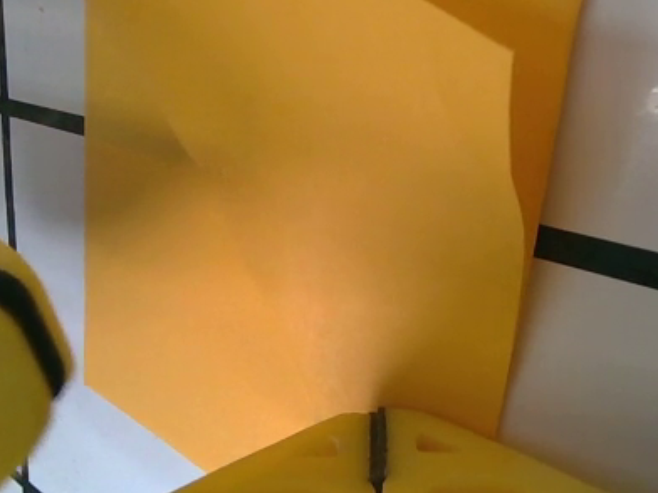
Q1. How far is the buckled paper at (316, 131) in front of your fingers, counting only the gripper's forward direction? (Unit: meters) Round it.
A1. Something like 0.02 meters.

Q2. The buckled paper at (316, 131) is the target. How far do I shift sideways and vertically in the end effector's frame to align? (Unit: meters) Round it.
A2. It's 0.01 meters to the left and 0.04 meters up.

